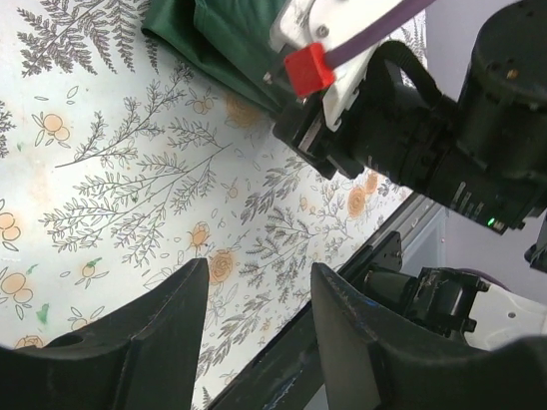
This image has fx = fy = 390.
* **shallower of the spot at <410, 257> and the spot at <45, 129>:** The spot at <45, 129>.
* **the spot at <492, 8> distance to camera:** 0.539 m.
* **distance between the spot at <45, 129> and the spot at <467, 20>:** 0.568 m.
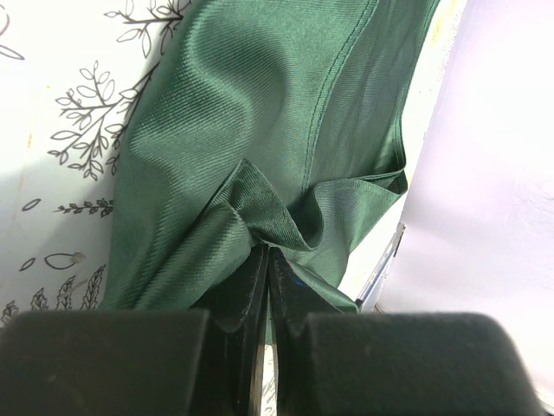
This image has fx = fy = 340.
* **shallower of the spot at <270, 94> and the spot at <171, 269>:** The spot at <171, 269>.
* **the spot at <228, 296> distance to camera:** 0.087 m.
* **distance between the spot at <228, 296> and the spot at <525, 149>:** 0.516 m.
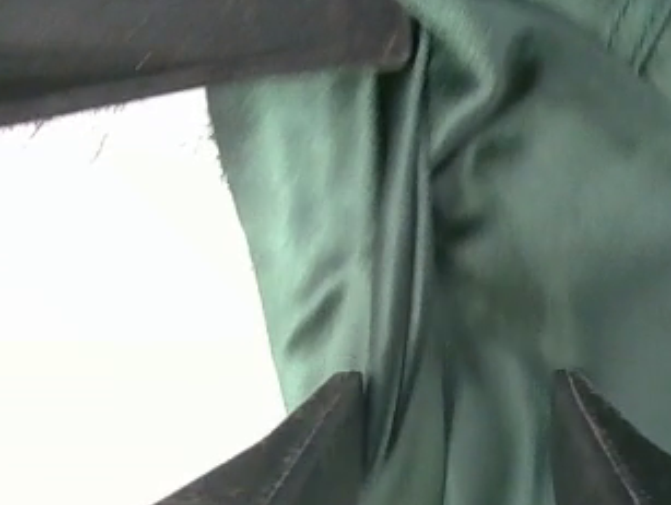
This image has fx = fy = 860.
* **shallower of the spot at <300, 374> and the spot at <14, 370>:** The spot at <300, 374>.
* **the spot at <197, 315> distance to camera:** 0.215 m.
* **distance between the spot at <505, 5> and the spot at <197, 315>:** 0.111 m.
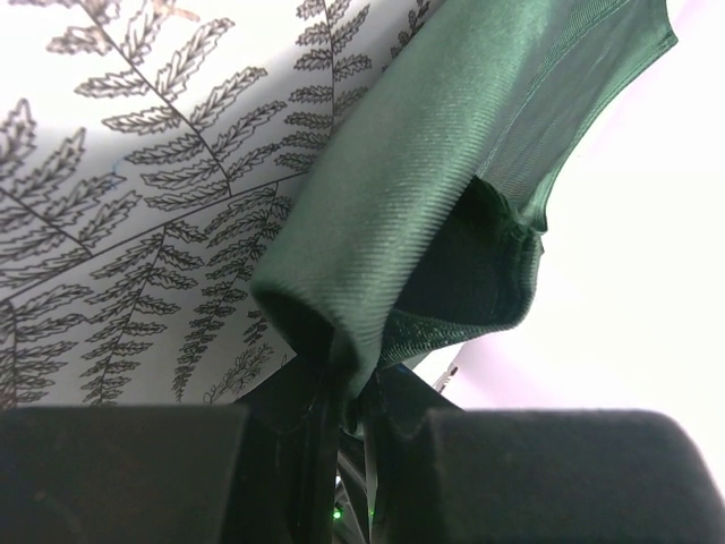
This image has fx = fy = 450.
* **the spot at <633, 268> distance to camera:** 0.469 m.
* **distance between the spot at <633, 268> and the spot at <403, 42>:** 0.476 m.
